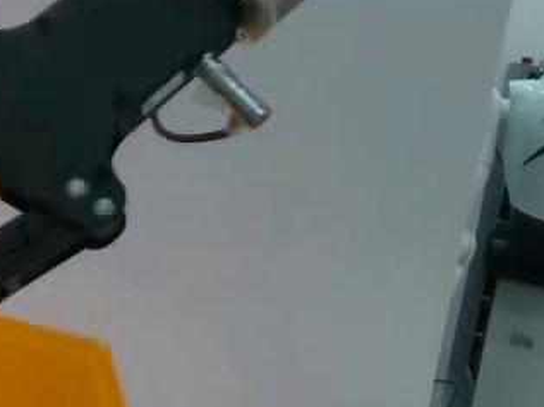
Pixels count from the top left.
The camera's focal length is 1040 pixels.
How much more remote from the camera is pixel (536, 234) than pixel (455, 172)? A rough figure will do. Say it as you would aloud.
One hundred fifty-eight centimetres.

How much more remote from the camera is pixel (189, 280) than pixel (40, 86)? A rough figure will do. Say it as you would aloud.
Forty-nine centimetres.

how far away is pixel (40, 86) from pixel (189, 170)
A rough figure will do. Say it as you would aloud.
Forty-nine centimetres.

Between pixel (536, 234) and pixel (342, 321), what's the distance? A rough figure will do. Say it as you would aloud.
One hundred sixty-five centimetres.

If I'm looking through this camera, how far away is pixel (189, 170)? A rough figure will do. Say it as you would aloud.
Eighty-one centimetres.

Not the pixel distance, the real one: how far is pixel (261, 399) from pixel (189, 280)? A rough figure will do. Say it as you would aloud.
Ten centimetres.

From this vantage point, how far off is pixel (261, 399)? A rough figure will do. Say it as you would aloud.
Eighty centimetres.

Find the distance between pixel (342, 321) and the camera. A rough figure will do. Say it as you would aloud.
Seventy-nine centimetres.

